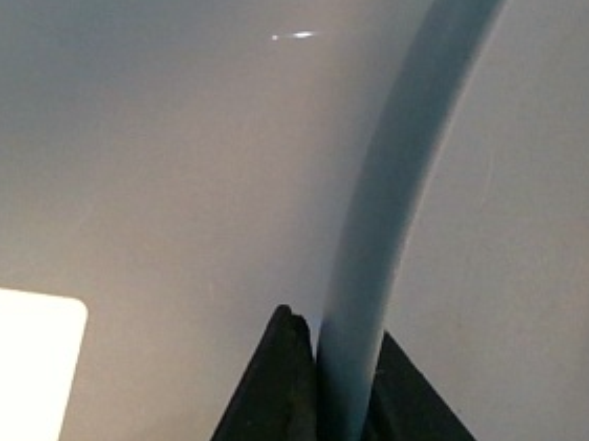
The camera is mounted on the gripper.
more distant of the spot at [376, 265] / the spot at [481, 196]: The spot at [481, 196]
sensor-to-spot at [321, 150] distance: 42.0 centimetres
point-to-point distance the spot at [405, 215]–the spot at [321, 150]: 33.8 centimetres
